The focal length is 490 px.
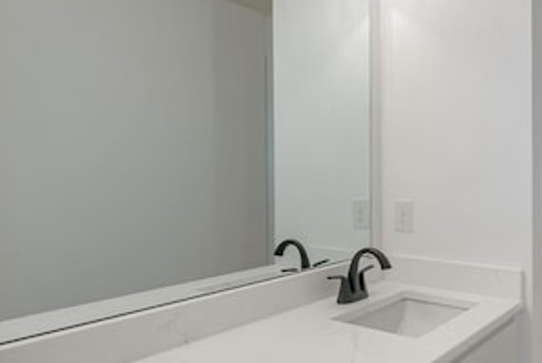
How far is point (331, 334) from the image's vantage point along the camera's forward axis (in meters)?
1.28

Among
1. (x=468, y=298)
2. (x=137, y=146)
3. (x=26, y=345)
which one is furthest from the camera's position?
(x=468, y=298)

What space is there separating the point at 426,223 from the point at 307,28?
81 cm

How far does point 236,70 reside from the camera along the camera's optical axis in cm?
145

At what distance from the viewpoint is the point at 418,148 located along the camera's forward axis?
5.82ft

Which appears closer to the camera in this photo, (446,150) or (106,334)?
(106,334)

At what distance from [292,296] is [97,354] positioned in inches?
24.4

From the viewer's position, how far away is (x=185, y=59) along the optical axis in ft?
4.39

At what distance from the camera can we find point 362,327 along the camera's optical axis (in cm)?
139

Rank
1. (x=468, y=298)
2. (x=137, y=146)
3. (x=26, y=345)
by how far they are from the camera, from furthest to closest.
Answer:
1. (x=468, y=298)
2. (x=137, y=146)
3. (x=26, y=345)

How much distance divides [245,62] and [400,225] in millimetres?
846

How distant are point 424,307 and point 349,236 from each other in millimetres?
369

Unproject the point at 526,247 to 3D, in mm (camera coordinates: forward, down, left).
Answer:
(1494, 215, -834)

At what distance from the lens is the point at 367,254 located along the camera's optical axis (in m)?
1.62

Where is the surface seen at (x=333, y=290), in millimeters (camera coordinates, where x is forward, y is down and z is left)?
(1693, 382, -226)

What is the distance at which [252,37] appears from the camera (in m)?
1.49

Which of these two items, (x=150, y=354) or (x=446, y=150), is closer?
(x=150, y=354)

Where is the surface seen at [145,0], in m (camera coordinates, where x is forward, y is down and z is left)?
(1.26, -0.44, 0.30)

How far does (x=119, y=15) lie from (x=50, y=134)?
0.33 metres

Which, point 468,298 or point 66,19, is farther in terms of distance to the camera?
point 468,298

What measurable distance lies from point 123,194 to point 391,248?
1.04 meters

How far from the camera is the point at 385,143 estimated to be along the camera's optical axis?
1870 mm

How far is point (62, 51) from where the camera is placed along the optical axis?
1130mm
